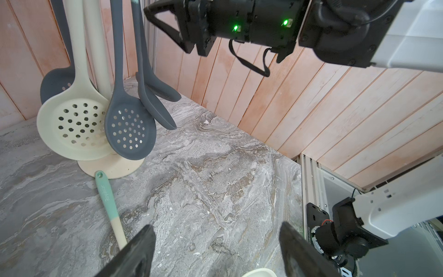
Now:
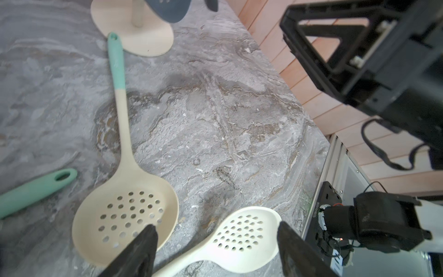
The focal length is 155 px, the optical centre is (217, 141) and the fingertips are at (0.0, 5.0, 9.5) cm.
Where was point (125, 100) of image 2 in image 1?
[120, 223]
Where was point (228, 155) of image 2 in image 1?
[217, 225]
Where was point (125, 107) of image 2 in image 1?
[121, 229]
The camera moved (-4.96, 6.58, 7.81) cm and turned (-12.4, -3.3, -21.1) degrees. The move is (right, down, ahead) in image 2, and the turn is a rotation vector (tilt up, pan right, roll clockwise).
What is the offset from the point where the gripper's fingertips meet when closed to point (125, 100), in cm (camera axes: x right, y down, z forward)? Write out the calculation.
Match in image 1: (120, 223)
Lens distortion: small, but non-square pixels can throw off triangulation
Depth by eye ≈ 22.5 cm
Right of the camera ≈ -13.3 cm
Down from the camera ≈ -5.6 cm
From the fingertips = (right, down, depth) - fingertips = (-13.3, -5.6, 22.5) - (0.0, 5.0, 9.5) = (-13.3, -10.6, 13.0) cm
Would closing now pinch that exact spot? no
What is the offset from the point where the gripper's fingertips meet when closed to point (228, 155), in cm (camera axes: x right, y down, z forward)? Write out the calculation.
Match in image 1: (217, 225)
Lens distortion: small, but non-square pixels can throw off triangulation
Depth by eye ≈ 30.0 cm
Right of the camera ≈ 2.1 cm
Down from the camera ≈ 2.5 cm
From the fingertips = (right, down, depth) - fingertips = (2.1, 2.5, 30.0) - (0.0, 5.0, 9.5) = (2.1, -2.5, 20.5) cm
Would closing now pinch that exact spot? no
